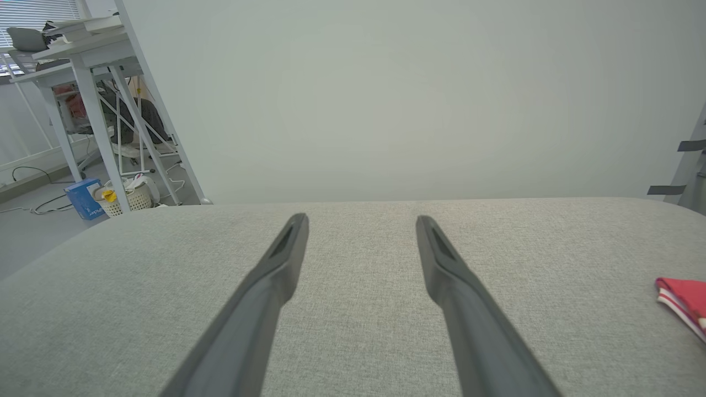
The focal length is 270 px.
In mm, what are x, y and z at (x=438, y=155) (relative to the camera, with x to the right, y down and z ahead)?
(170, -81, 533)

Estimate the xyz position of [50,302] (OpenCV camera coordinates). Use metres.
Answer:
(-0.358, 0.127, 0.302)

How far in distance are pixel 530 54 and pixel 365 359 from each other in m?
0.503

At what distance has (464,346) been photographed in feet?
0.210

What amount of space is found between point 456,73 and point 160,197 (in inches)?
57.50

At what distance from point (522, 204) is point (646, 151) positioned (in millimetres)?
323

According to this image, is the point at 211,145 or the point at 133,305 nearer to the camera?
the point at 133,305

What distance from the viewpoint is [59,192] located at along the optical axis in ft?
5.403

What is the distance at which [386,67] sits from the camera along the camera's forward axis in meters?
0.480

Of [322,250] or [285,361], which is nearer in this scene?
[285,361]

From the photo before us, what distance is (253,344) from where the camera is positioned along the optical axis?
6.2 centimetres

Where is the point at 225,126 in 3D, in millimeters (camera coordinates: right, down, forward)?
(-283, -157, 606)

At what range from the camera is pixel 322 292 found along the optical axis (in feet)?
0.861

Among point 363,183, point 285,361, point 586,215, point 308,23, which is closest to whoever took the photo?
point 285,361

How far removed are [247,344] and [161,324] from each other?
27.3 cm

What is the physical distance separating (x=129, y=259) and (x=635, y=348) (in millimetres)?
537

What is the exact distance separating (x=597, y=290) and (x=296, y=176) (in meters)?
0.536

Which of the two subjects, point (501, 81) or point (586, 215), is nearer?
point (586, 215)

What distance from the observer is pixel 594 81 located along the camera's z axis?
0.427 m

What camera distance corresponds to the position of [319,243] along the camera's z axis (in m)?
0.332

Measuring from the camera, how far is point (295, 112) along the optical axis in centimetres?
55.5

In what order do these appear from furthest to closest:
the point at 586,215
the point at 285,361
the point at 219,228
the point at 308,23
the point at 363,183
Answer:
the point at 363,183
the point at 308,23
the point at 219,228
the point at 586,215
the point at 285,361

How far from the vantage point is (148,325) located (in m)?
0.261
